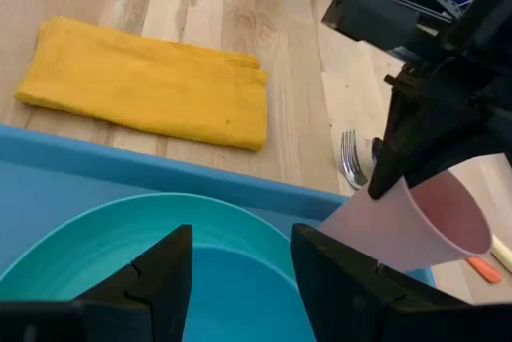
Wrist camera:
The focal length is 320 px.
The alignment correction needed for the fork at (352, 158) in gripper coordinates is 6 in right and 2 in down.
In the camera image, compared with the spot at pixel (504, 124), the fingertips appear lower.
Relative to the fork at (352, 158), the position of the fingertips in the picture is lower.
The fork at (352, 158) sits 12 in from the gripper's fingertips.
